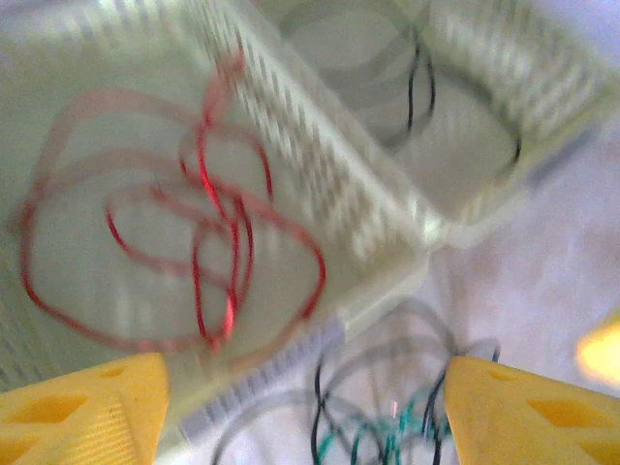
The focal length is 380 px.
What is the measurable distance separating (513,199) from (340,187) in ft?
0.336

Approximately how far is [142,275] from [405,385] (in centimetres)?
18.7

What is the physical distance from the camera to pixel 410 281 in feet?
0.626

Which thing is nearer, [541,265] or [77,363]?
[77,363]

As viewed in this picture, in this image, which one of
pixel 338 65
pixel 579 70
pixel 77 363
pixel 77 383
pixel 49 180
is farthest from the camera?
pixel 338 65

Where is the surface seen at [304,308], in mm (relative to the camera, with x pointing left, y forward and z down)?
(-1, 258, 49)

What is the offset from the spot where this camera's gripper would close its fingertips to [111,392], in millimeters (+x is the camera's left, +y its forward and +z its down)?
(37, -23, -5)

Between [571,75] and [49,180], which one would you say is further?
[571,75]

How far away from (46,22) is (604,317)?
18.39 inches

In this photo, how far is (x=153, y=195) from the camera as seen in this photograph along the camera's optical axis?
0.892 feet

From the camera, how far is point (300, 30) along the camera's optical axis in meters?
0.359

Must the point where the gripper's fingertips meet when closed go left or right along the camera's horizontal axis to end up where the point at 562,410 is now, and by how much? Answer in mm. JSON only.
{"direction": "right", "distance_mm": 49}

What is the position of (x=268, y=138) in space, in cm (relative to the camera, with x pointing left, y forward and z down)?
(2.7, 29.4, -7.5)

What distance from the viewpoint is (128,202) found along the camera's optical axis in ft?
0.876

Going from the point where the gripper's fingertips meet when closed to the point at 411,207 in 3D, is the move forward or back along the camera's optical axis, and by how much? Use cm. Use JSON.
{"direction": "forward", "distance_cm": 11.3}

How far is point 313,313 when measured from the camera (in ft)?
0.844

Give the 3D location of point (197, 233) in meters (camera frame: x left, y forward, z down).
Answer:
(0.074, 0.266, -0.001)

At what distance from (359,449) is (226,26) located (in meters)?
0.287

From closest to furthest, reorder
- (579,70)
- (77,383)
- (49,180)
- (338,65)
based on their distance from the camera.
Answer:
(77,383), (49,180), (579,70), (338,65)

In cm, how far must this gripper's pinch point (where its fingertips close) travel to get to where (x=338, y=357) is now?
16.6

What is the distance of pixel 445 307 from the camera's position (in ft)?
0.906

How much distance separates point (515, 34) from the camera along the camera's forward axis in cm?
31.3

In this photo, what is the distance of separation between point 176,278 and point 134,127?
0.127 metres

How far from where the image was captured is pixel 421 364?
0.846ft

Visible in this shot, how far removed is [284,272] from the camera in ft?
0.869

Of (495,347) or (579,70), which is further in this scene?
(579,70)

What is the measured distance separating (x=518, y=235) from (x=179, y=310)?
268 mm
